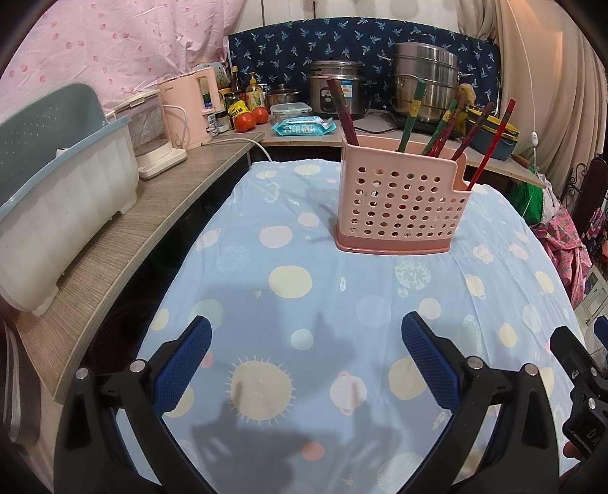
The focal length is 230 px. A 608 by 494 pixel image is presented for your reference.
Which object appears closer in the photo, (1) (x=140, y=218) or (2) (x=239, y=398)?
(2) (x=239, y=398)

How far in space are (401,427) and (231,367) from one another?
0.178m

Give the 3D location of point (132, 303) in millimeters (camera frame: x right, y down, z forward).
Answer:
(-460, 153, 486)

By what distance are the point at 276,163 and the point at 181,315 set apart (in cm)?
43.4

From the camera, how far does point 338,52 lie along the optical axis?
846mm

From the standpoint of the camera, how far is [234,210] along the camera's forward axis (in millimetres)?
404

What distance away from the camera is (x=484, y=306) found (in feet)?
0.772

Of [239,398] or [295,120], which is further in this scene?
[295,120]

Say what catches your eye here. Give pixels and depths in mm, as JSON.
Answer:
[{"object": "pink perforated plastic utensil holder", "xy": [399, 209], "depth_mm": 272}, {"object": "blue dotted cloth", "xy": [304, 288], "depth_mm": 278}]

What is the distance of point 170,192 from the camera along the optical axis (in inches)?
15.89

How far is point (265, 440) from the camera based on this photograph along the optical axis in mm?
153

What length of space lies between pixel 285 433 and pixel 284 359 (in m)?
0.077

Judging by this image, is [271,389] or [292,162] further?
[292,162]

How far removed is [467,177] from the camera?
69.1cm

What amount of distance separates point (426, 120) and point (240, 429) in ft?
3.272

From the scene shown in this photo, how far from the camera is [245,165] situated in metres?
0.667

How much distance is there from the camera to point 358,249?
31.7 cm

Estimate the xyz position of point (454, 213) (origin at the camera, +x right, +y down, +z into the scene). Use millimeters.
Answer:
(210, -46, 277)
